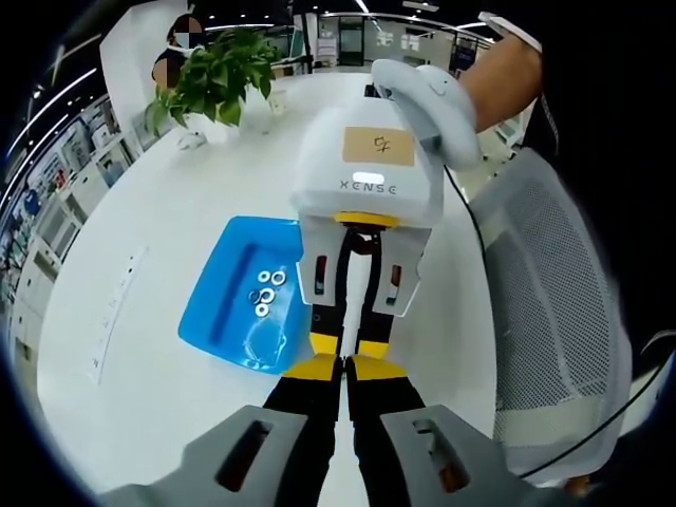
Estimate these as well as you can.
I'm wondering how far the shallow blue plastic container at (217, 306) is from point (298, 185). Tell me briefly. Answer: About 0.225m.
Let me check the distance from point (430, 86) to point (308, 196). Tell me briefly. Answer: Straight line: 0.064m.
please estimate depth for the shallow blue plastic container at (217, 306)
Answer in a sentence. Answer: The depth is 0.235m.
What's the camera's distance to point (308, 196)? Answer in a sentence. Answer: It's roughly 0.080m from the lens.
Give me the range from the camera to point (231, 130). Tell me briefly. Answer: 0.516m.
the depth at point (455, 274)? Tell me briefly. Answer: Around 0.270m.
